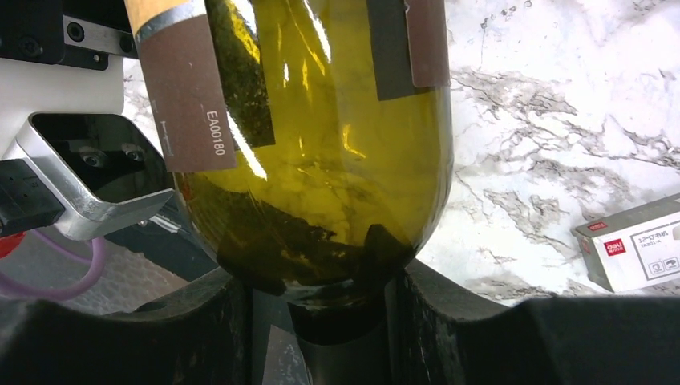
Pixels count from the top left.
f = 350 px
> How much lateral travel brings the tool tip in line with the small white box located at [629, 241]? In inches, please. Tell me briefly.
9.3 inches to the right, more or less.
> If the gripper moves 6 inches in the direction it points, is it still short of the small white box, or not? Write 1 for yes and 0 for no.
0
> I want to know the distance between the gripper fingertips and the wine bottle. In inches, please. Tell me briefly.
3.3 inches away.
